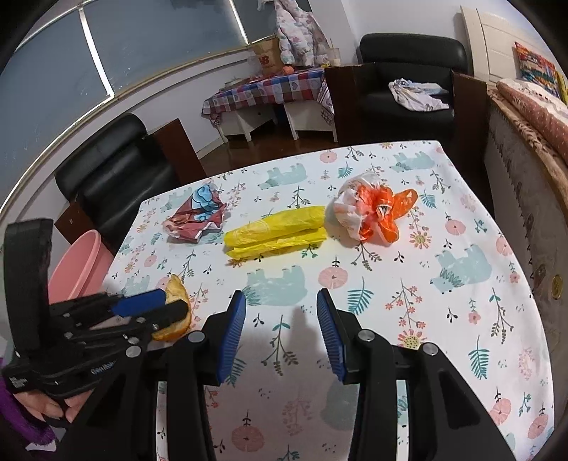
Prompt: For this image, determine the depth of the point at (428, 221). Roughly is fine.
Response: 174 mm

Prompt: Tell me the distance between the camera and the point at (384, 253). Roughly is fine.
Response: 168 mm

Prompt: Along the viewing direction, how far away is the point at (204, 258)? Roughly is fine.
Response: 226 mm

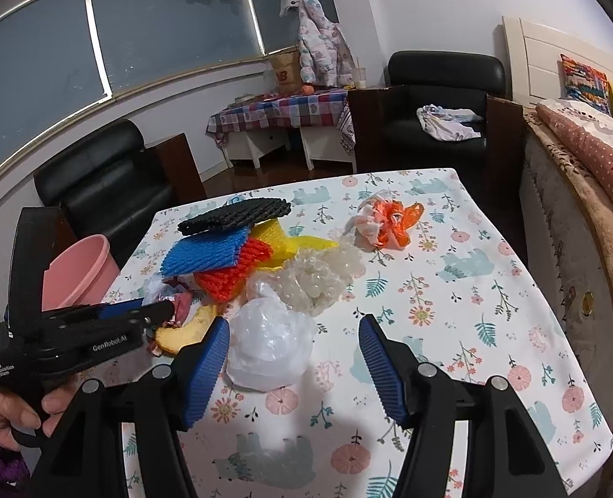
Prompt: For this image, determine the depth of the point at (173, 184). Roughly is fine.
Response: 1161 mm

Prompt: Tell me the distance between the camera and the point at (516, 204). Roughly is fine.
Response: 947 mm

Prompt: Along the viewing direction, how far away is the point at (449, 64)? Roughly is fine.
Response: 1139 mm

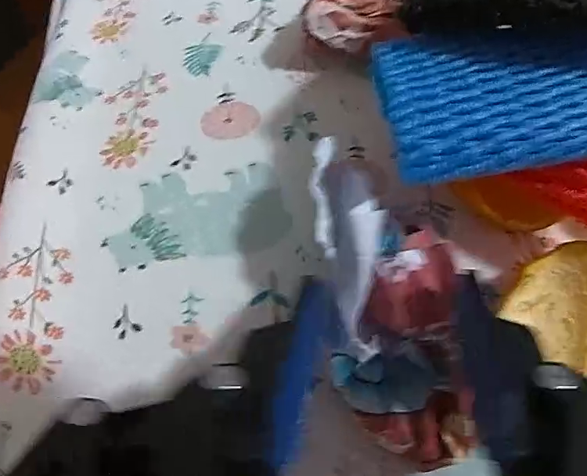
Prompt: For this image, determine the depth of the point at (86, 69). Roughly is fine.
Response: 205 mm

Prompt: Tell me the distance between the camera and the point at (362, 84). Roughly is fine.
Response: 200 mm

Prompt: Along the viewing direction, how far away is the point at (323, 458)? Roughly is fine.
Response: 125 mm

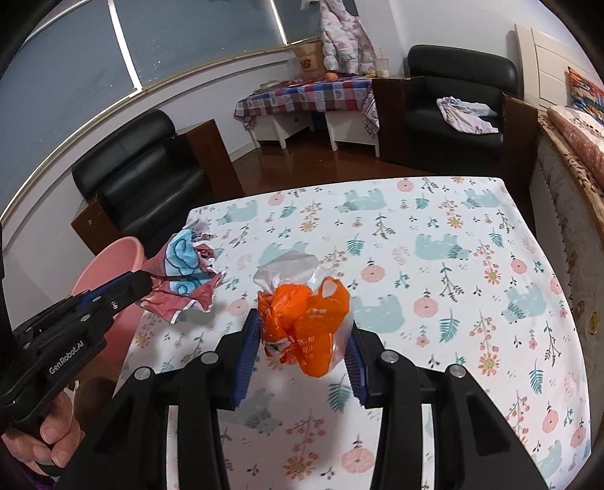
Prompt: For this image, determine the depth of the point at (283, 158). Roughly is fine.
Response: 1703 mm

Prompt: Tell me the distance between the camera and the point at (126, 327). Roughly is fine.
Response: 242 mm

Prompt: Along the viewing direction, how far away is the point at (278, 96)? Roughly is fine.
Response: 1436 mm

